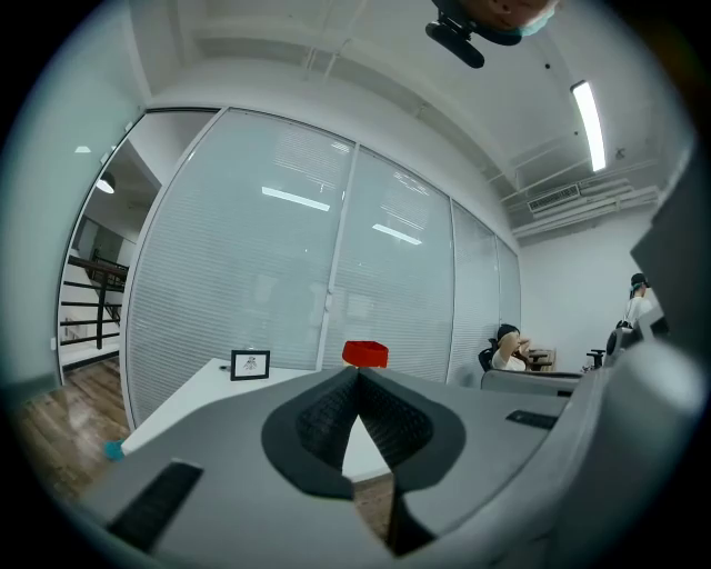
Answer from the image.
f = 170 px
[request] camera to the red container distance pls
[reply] about 54cm
